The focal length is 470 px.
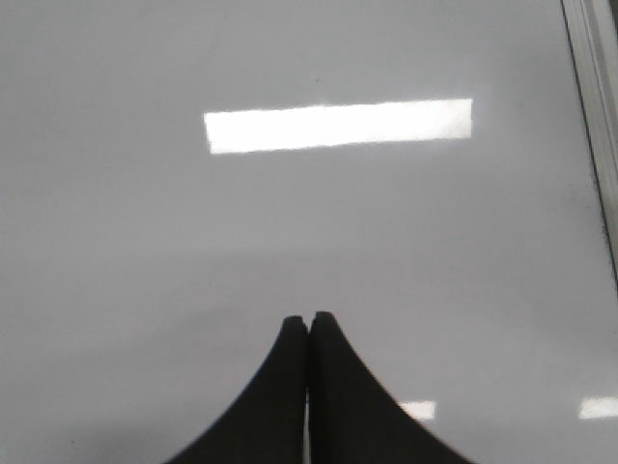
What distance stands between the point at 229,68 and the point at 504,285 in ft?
0.482

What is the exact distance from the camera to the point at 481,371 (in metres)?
0.182

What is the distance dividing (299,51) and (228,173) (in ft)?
0.208

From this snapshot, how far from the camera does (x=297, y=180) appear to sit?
197 millimetres

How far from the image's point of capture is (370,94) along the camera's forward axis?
205mm

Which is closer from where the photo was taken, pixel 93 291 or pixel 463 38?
pixel 93 291

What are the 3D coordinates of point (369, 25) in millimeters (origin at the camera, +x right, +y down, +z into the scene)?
(25, -87, 212)

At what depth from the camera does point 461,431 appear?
0.582ft

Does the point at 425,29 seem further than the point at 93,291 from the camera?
Yes

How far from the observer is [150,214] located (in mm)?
194

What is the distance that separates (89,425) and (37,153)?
11.2 centimetres

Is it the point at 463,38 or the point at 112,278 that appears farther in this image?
the point at 463,38

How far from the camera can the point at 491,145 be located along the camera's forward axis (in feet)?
0.657

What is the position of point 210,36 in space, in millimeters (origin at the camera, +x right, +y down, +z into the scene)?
(-46, -82, 211)

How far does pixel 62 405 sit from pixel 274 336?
8.3cm

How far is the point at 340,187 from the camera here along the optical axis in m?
0.196

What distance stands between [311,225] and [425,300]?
0.054m

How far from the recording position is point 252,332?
0.606ft

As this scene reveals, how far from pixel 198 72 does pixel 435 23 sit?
10.7cm

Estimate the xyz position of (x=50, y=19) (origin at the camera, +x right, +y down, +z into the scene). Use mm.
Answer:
(-117, -90, 213)

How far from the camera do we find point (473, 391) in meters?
0.180
